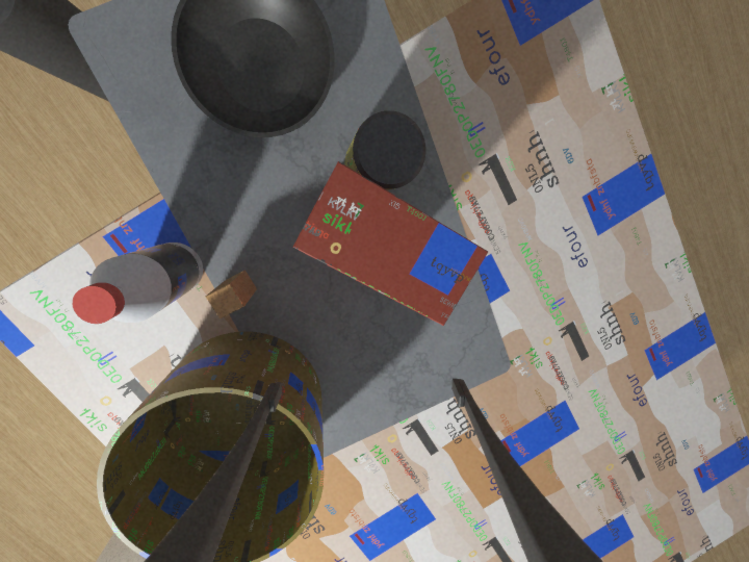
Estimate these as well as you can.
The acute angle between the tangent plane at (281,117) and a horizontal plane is 37°.
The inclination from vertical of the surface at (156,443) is 1°.
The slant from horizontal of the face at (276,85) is 0°.
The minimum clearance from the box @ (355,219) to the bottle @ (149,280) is 13.2 cm.
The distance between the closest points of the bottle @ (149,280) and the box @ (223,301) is 2.6 cm.
